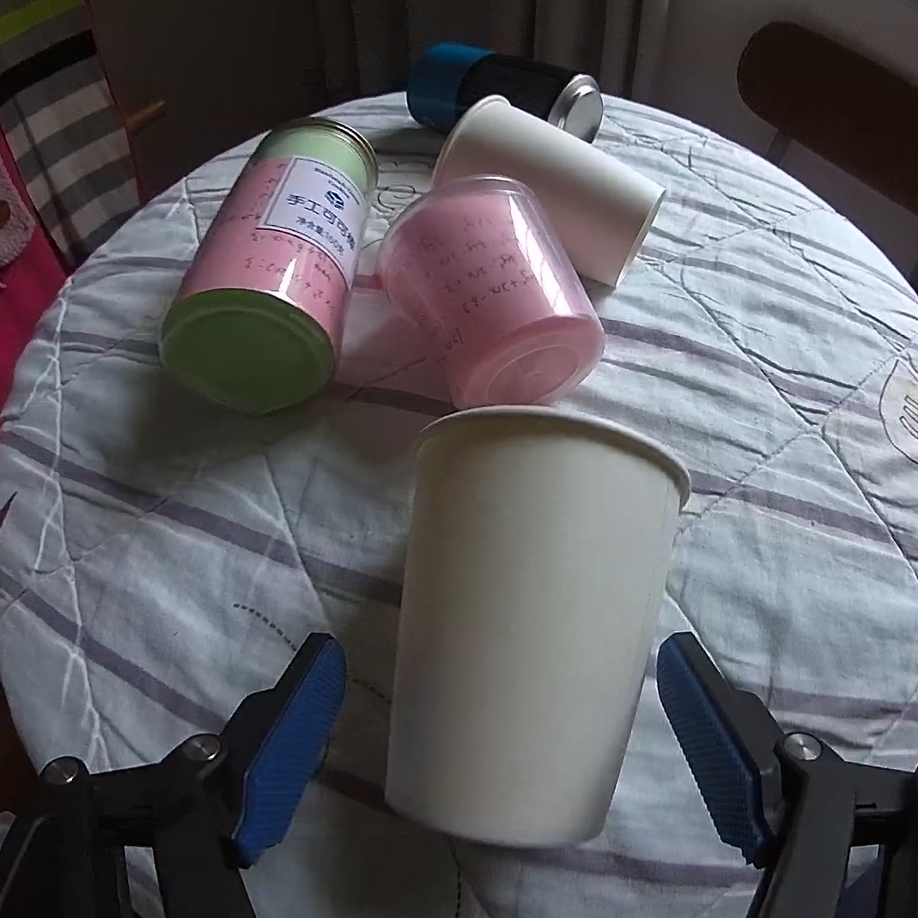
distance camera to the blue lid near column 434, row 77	250 millimeters
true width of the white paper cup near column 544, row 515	55 millimeters
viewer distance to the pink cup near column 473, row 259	156 millimeters
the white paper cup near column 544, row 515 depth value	103 millimeters
